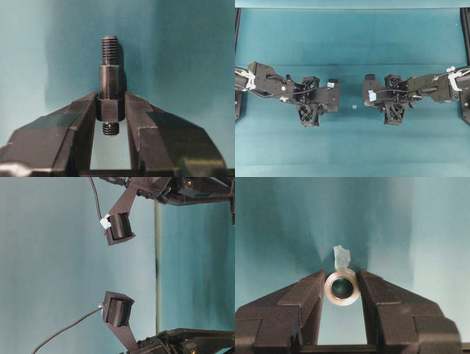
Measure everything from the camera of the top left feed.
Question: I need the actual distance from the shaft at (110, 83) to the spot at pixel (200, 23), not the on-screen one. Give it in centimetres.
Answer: 7

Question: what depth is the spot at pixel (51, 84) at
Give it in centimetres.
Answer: 16

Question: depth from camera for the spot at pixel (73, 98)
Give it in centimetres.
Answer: 17

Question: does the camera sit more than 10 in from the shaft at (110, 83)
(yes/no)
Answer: no

